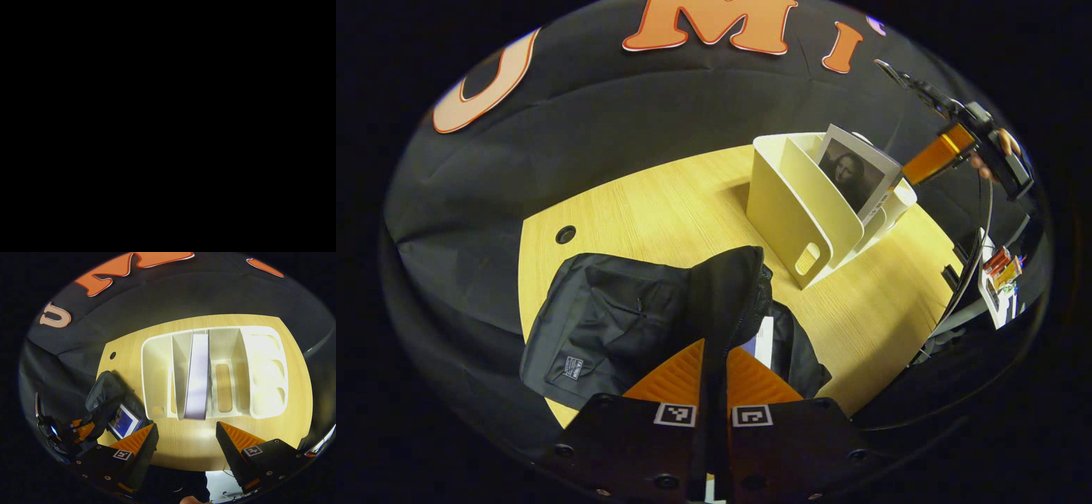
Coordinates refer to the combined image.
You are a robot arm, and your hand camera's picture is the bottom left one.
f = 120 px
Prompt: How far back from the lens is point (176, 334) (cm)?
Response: 25.5 cm.

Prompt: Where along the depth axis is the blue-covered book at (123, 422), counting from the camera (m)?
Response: 0.423 m.

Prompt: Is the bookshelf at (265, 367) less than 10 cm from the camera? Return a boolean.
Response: False

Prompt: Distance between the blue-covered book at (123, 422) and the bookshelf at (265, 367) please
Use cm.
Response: 53.1 cm.

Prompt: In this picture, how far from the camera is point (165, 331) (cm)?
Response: 50.0 cm.

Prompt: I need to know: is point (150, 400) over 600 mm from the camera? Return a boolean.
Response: False

